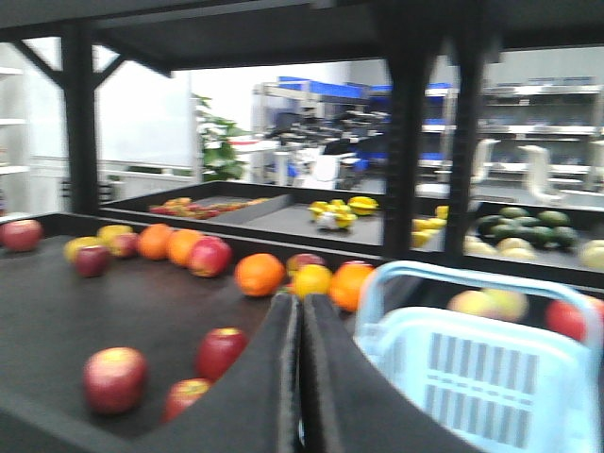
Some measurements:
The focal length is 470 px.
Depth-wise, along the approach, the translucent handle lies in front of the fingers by 27.5cm.
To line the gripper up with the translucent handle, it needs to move 7.0cm to the right.
